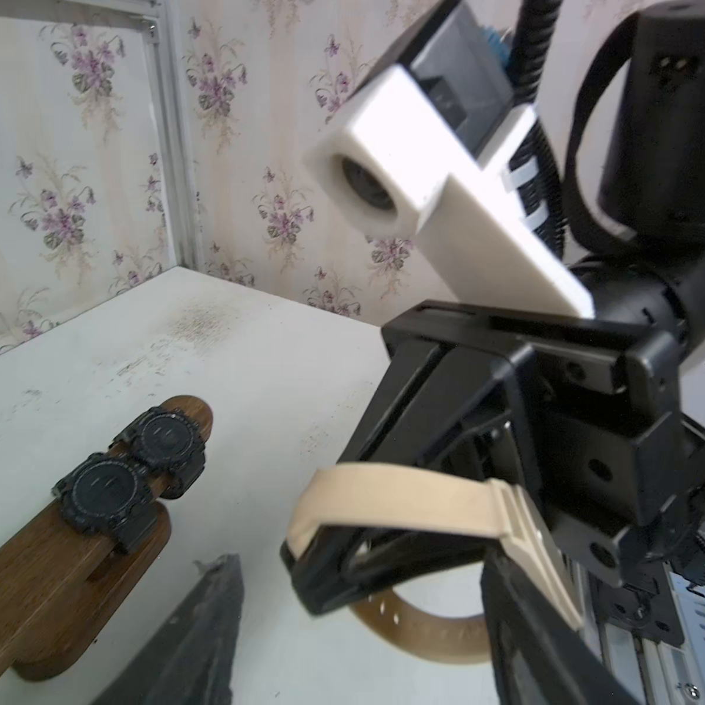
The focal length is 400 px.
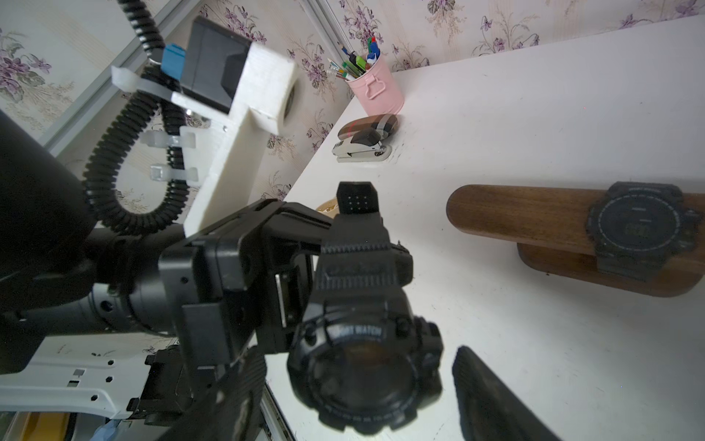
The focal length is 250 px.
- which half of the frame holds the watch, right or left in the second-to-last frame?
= left
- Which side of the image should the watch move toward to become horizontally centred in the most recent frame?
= left
